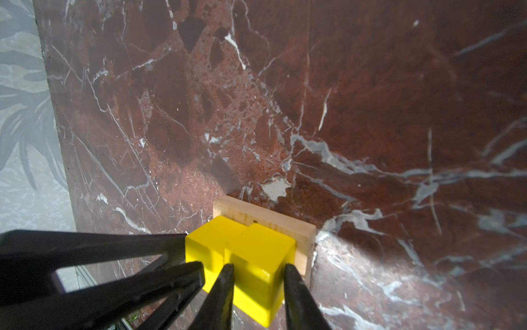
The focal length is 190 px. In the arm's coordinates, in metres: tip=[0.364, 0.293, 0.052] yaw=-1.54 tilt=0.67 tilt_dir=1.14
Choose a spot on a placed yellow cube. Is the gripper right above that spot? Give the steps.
Placed yellow cube: pixel (260, 251)
Where the gripper would land: (254, 272)
Offset right in the image ≈ 0.000 m
Offset up in the image ≈ 0.008 m
Image right, in the arm's axes = (cos(yaw), sin(yaw)) = (cos(-1.54), sin(-1.54)) = (0.031, -1.000)
Image up, in the arm's axes = (-sin(yaw), cos(yaw)) = (1.000, 0.031)
Move = offset right × image right + offset up × image up = 0.000 × (0.031, -1.000) + 0.008 × (1.000, 0.031) = (0.008, 0.000) m
Goal = tip + move = (0.364, 0.293) + (0.008, 0.000) = (0.372, 0.293) m
Distance to move = √(0.008² + 0.000²) = 0.008 m
Lined up (within 0.02 m)? 0.008 < 0.02, so yes
